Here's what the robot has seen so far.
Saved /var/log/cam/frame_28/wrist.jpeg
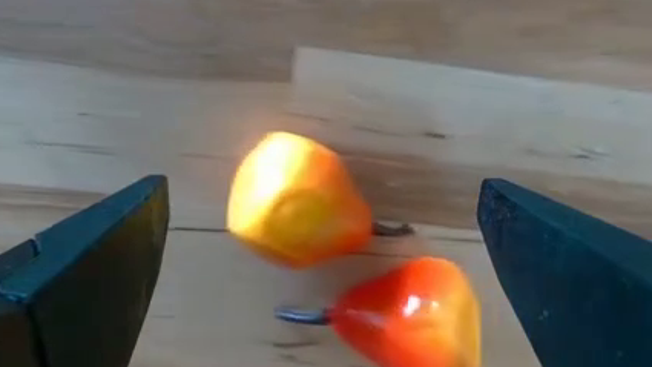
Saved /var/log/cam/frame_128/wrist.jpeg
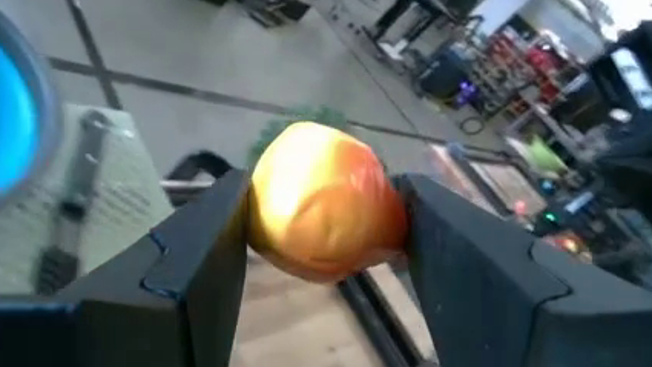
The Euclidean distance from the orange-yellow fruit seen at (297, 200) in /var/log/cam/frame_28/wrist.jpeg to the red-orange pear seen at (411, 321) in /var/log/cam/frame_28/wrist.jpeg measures 4.0 cm.
